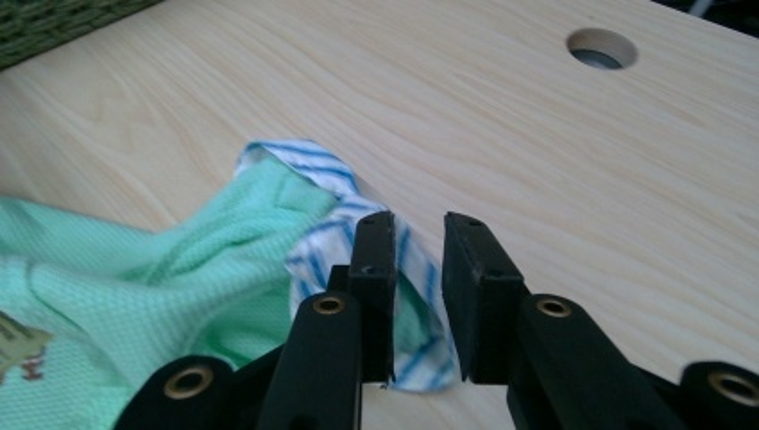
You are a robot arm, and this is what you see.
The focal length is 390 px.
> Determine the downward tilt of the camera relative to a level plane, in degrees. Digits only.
58
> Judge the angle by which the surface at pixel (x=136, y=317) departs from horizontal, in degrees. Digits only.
26
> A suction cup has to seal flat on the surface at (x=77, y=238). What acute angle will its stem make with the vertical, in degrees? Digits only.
3
